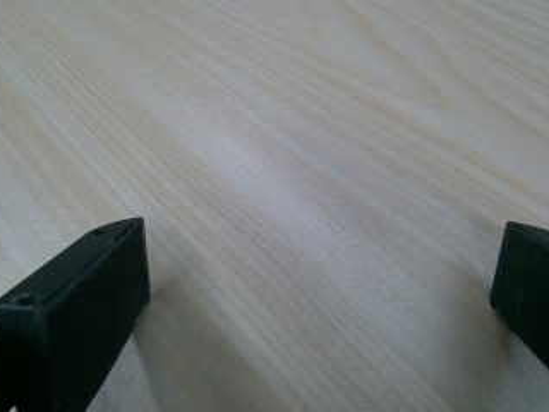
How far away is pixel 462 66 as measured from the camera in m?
0.138

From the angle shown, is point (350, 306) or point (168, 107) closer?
point (350, 306)

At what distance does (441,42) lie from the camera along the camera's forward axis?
144 millimetres

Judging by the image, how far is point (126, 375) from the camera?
92 millimetres

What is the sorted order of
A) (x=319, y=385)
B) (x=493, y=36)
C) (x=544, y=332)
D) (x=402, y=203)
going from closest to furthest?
(x=544, y=332), (x=319, y=385), (x=402, y=203), (x=493, y=36)

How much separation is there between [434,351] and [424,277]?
1.9cm

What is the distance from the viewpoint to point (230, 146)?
4.84 inches

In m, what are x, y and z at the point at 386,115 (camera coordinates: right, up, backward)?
(0.039, 0.031, -0.127)

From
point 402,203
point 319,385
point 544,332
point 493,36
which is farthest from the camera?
point 493,36

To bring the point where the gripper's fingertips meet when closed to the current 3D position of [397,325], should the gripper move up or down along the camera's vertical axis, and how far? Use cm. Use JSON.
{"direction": "down", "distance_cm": 2.5}

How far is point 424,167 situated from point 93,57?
0.420ft

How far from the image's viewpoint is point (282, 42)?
0.476 ft

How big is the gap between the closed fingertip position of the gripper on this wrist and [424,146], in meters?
0.047

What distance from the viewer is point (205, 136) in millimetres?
125

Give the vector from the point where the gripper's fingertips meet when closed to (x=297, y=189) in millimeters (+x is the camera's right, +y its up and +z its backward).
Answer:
(-4, 11, -3)

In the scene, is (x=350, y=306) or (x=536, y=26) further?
(x=536, y=26)

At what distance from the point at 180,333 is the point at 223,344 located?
0.038 ft

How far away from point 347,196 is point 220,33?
0.086 m

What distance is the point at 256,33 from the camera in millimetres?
148

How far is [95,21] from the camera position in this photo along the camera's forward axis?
0.503 feet

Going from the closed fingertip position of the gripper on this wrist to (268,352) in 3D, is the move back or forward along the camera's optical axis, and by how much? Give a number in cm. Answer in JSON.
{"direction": "back", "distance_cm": 1.8}

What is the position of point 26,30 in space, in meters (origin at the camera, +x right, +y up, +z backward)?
(-0.100, 0.071, -0.152)

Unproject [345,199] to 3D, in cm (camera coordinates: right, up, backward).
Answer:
(2.2, 0.2, -11.3)

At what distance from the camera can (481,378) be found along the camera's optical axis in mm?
90

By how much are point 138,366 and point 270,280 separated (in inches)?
1.54

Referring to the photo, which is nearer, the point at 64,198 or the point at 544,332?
the point at 544,332

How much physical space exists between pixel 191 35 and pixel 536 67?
0.435 ft
